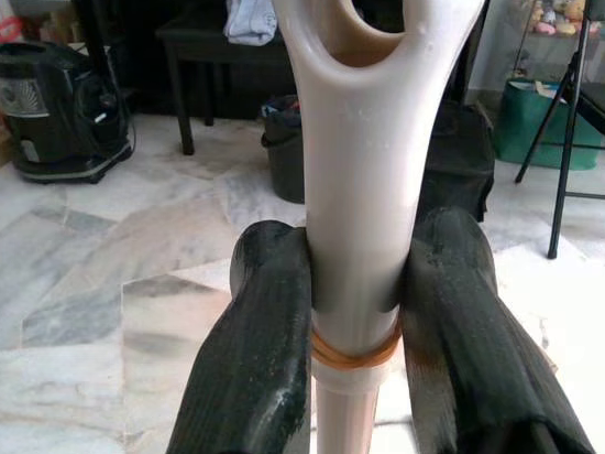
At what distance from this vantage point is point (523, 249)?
48.92 inches

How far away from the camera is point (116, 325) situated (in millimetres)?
1022

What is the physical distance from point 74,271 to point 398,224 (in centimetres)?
123.0

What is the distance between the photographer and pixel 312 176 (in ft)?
0.263

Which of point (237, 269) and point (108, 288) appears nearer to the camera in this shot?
point (237, 269)

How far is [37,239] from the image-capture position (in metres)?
1.249

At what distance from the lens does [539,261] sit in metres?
1.201

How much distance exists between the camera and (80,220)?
1315 millimetres

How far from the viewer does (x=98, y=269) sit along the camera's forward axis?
116.1cm

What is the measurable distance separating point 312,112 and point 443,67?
0.068 ft

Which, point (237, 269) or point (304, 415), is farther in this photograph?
point (237, 269)

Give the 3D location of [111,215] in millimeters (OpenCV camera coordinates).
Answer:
(-556, -34, 1334)

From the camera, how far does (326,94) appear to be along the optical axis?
0.067 metres

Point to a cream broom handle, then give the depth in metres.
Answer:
(363, 179), 0.073 metres

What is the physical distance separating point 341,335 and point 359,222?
0.031 meters

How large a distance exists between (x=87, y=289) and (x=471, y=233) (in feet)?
3.816

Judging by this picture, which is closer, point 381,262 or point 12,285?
point 381,262

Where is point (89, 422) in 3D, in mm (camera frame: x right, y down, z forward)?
(-395, 363, 854)
